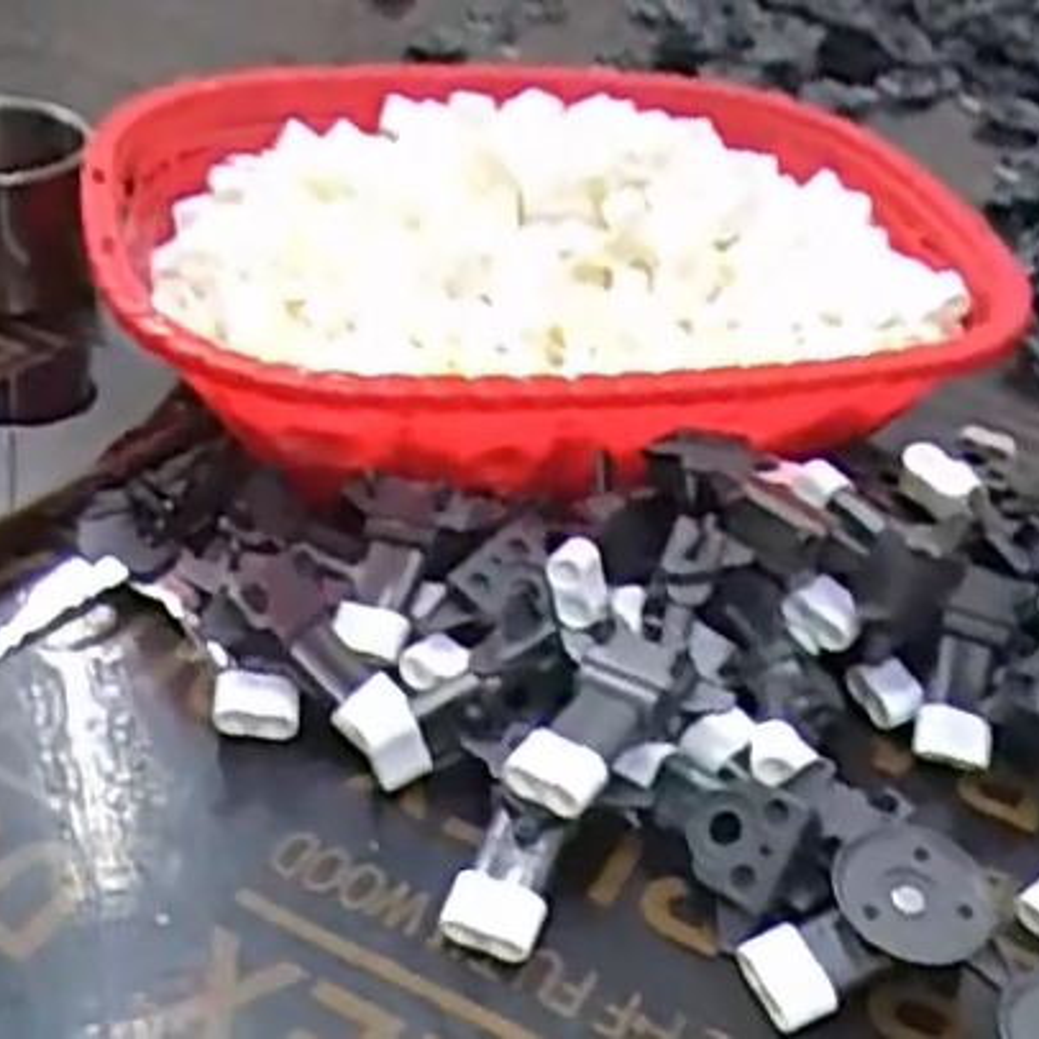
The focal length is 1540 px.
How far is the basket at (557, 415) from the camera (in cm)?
65.5
